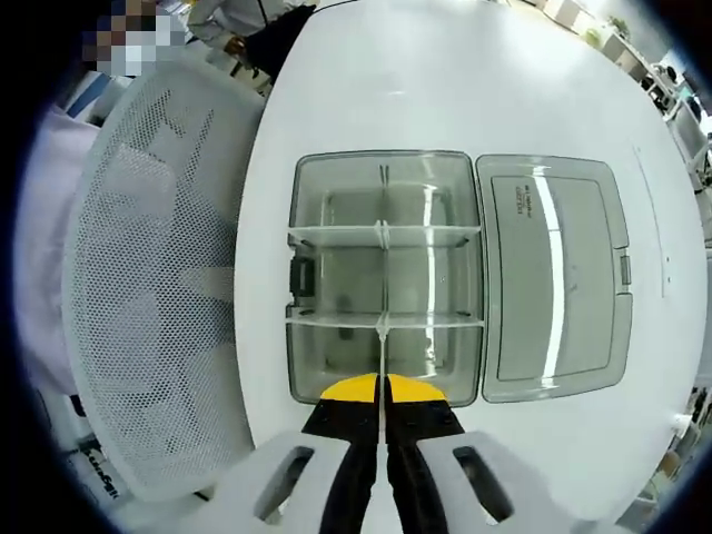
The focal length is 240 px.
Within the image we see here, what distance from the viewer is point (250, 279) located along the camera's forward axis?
18.2 centimetres

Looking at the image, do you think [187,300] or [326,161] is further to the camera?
[187,300]

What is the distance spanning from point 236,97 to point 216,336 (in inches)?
10.27

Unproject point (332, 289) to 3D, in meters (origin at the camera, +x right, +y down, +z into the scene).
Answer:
(-0.032, 0.014, 0.175)

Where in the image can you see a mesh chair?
[156,256]

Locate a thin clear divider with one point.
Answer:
[384,345]

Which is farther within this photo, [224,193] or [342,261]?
[224,193]

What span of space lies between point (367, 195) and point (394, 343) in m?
0.116

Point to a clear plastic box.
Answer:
[384, 278]

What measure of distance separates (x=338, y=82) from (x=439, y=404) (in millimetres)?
295

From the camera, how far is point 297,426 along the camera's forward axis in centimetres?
16.7

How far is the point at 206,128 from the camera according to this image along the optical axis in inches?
6.40

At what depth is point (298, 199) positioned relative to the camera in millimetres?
139

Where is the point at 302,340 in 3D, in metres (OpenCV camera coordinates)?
(-0.047, 0.045, 0.143)

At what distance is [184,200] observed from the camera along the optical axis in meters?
0.163

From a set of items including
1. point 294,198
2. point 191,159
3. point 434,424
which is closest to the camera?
point 434,424

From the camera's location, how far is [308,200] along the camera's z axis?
0.156 meters

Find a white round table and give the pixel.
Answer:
(467, 78)

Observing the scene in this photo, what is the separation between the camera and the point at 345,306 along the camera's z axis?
0.569 feet

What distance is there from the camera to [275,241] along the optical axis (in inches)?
7.22

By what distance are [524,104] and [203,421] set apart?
19.00 inches
